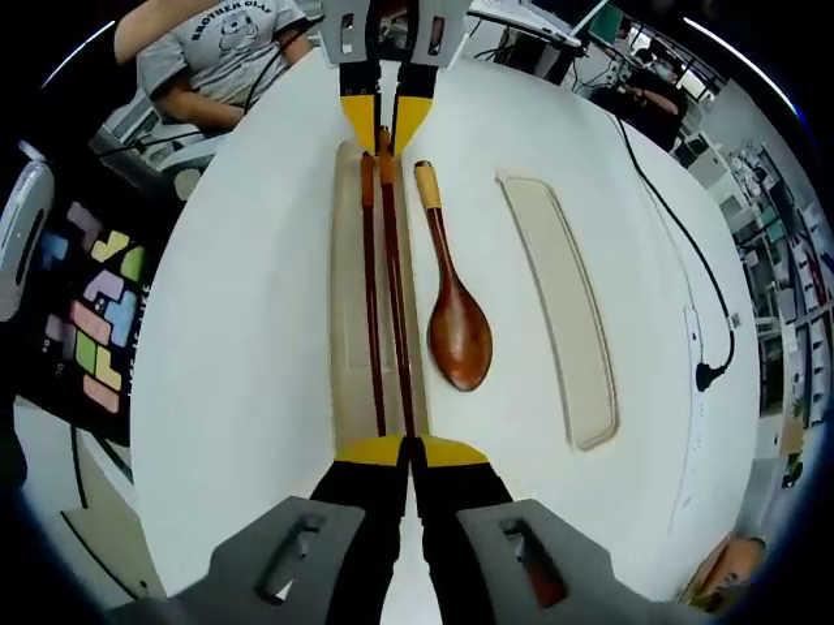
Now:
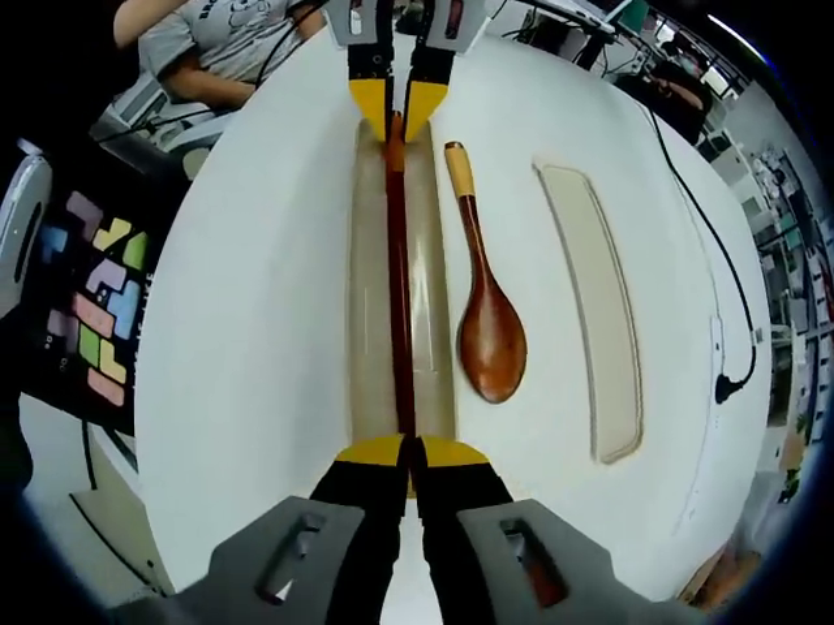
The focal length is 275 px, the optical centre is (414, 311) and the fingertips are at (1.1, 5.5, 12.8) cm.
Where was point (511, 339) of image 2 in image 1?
[477, 333]
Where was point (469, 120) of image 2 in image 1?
[440, 140]
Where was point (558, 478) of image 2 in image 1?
[535, 464]
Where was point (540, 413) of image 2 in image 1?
[510, 401]
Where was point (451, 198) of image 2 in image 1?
[419, 211]
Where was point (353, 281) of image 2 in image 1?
[334, 288]
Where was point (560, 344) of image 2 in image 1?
[525, 337]
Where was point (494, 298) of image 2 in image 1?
[460, 297]
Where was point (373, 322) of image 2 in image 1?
[352, 323]
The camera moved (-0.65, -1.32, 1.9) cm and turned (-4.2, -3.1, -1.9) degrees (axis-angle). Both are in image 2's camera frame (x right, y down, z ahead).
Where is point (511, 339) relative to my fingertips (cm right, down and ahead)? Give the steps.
Same point in image 1: (477, 333)
Lens distortion: small
Corrected for the turn = (477, 333) rotated by (4.2, 3.1, 1.9) degrees = (492, 315)
Disparity in y = 315 - 339 = -24 px
Pixels from centre = 315 - 311 = 4 px
Depth = (focal length × move down - pixels from centre × move ahead) / disparity = (275 × (-1.32) - 4 × 1.9) / (-24) = (-363 - 7.6) / (-24) = -370.6 / (-24) = 15.4 cm
Right of the camera ≈ 5.8 cm
Down from the camera ≈ 1.7 cm
Offset = (right, down, depth) - fingertips = (5.8, 1.7, 15.4) - (1.1, 5.5, 12.8) = (4.7, -3.8, 2.6) cm
Between the fingers? no
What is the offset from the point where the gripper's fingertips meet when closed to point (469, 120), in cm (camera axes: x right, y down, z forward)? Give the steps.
Same point in image 1: (440, 140)
Lens distortion: too large to triangulate
Depth ≈ 19.3 cm
Right of the camera ≈ 4.8 cm
Down from the camera ≈ -16.6 cm
Offset = (right, down, depth) - fingertips = (4.8, -16.6, 19.3) - (1.1, 5.5, 12.8) = (3.7, -22.1, 6.5) cm
Between the fingers? no
